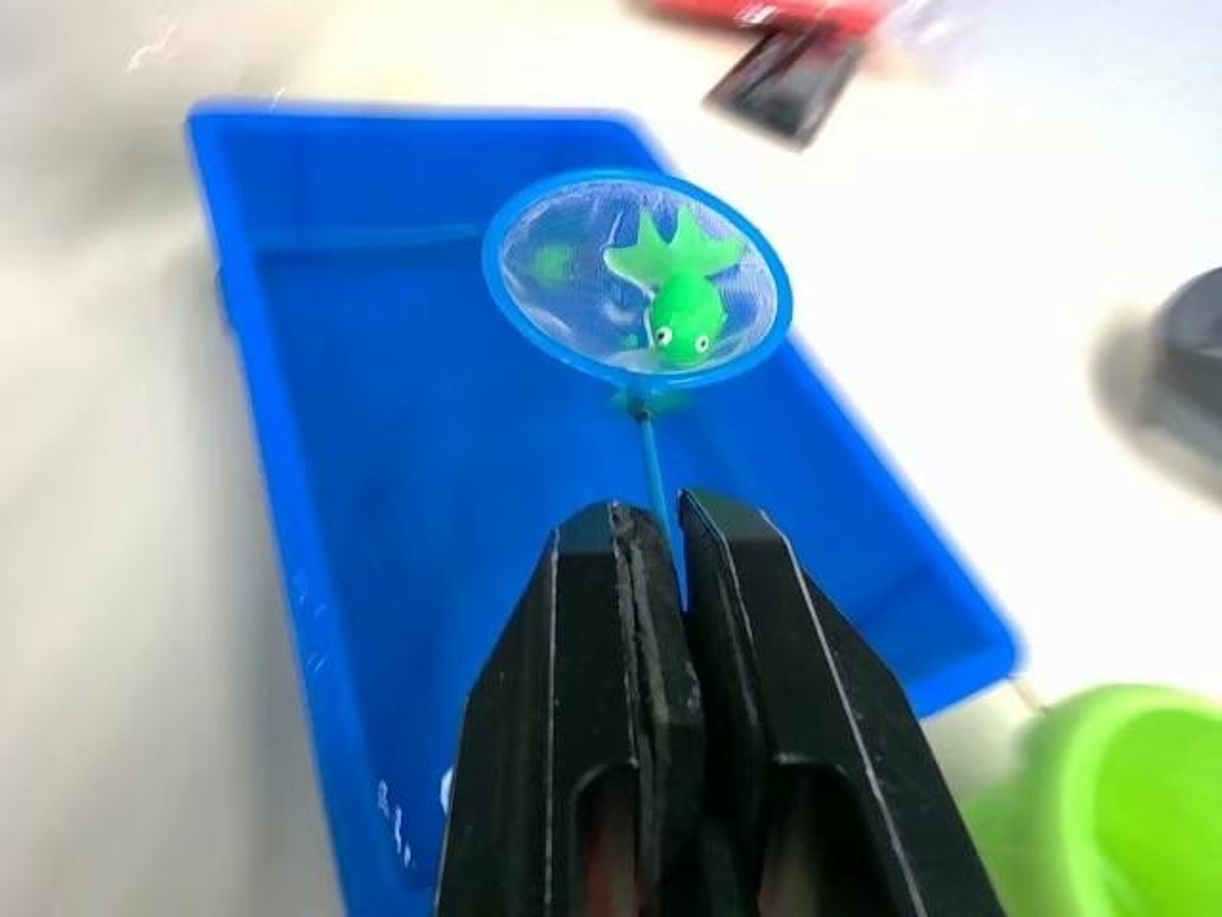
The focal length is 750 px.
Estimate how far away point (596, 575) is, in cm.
7.1
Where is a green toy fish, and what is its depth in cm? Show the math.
Location: (684, 316)
Opposite edges: (609, 248), (724, 309)
Apparent size = sqrt((724 - 609)^2 + (309 - 248)^2) = 130 px
True size ≈ 3.3 cm
Depth = focal length * true size / apparent size = 750 * 3.3 / 130 = 19.0 cm
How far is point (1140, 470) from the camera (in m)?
0.402
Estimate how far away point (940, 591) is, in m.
0.223
